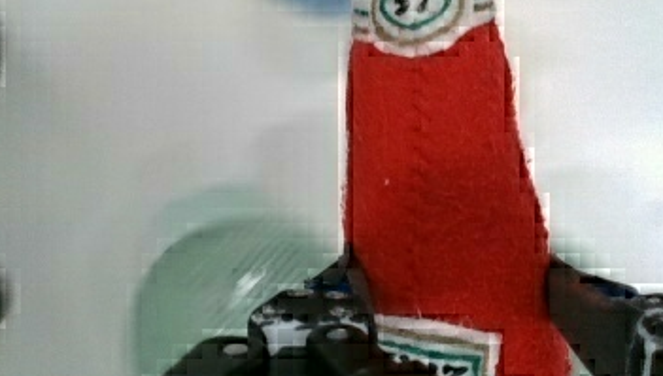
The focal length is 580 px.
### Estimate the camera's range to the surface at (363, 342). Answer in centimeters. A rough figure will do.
Estimated at 11 cm.

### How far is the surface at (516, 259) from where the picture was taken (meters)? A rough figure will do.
It's roughly 0.16 m from the lens.

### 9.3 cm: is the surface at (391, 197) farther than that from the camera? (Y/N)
Y

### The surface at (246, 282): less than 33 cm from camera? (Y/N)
N

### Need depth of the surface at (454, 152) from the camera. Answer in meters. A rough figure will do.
0.16 m or so.

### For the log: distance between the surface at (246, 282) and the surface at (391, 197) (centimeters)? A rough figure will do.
Estimated: 28 cm.

